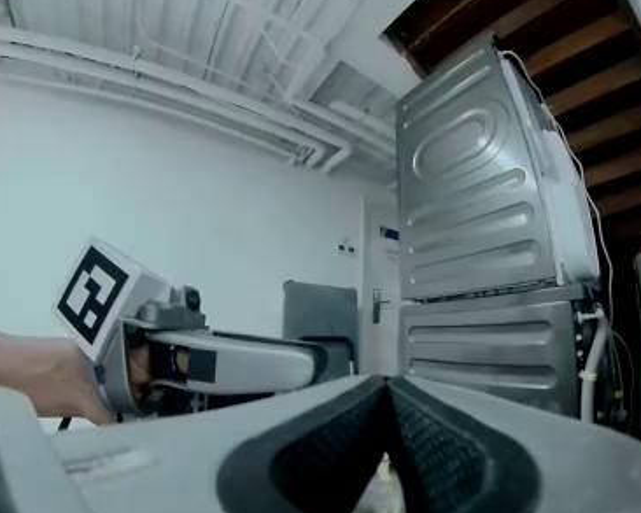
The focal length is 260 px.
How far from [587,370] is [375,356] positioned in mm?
2219

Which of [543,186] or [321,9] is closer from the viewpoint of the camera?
[543,186]

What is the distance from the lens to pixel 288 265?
89.24 inches

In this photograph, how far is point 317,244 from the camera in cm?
243.7

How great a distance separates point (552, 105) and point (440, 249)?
4.509 ft

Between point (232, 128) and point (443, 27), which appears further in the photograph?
point (232, 128)

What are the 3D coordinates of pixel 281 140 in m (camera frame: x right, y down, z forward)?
(-0.395, -1.058, 2.376)

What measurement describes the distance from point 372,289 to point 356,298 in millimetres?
392

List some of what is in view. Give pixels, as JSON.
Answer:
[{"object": "bottle", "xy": [380, 501]}]

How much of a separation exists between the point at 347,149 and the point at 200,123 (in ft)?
4.099

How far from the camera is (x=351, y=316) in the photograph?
2182 millimetres

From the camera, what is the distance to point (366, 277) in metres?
2.589

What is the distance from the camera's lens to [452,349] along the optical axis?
1.982 ft

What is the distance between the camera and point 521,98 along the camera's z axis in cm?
52.3

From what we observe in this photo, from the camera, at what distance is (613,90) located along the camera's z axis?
27.54 inches

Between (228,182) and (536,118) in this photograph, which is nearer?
(536,118)

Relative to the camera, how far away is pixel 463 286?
60.5cm

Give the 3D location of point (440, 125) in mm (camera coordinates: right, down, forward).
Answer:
(380, -439, 749)
